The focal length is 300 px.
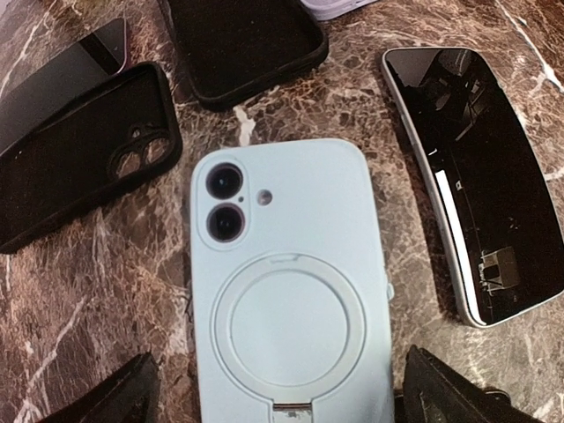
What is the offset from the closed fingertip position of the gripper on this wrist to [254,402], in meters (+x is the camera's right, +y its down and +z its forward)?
(-0.010, 0.017, 0.005)

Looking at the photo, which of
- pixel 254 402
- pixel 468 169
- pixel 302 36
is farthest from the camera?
pixel 302 36

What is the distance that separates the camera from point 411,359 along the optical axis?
0.284 ft

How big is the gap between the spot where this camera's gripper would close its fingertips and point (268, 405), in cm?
1.9

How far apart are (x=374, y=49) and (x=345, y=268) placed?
0.410 ft

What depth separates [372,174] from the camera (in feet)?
0.431

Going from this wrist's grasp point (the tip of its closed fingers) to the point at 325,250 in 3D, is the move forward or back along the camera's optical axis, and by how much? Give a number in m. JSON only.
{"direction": "forward", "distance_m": 0.019}

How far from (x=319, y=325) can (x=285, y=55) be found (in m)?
0.129

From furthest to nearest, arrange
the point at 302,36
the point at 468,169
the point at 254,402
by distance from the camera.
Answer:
1. the point at 302,36
2. the point at 468,169
3. the point at 254,402

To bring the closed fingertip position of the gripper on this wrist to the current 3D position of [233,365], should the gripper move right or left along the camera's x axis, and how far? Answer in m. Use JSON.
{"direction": "left", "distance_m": 0.018}

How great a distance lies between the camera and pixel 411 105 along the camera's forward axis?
131mm

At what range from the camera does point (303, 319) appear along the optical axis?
0.344ft

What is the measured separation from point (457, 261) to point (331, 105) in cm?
9.4

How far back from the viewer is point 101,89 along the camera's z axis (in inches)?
6.10

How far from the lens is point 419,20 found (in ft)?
0.505

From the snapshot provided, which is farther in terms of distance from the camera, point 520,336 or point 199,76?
point 199,76

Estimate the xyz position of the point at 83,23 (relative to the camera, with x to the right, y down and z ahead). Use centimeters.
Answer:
(-17.2, -17.0, 19.6)

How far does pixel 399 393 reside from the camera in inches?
4.13

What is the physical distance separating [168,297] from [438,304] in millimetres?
119

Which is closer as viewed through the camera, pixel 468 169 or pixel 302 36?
pixel 468 169

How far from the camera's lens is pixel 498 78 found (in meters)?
0.138

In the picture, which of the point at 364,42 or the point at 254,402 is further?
the point at 364,42

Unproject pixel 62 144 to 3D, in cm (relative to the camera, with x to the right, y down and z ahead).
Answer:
(-13.1, -4.2, 15.2)

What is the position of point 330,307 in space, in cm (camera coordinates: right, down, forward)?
(2.0, 3.4, 10.5)

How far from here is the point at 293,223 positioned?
116 millimetres

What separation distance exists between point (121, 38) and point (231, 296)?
184mm

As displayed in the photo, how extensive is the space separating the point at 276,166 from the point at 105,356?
0.123m
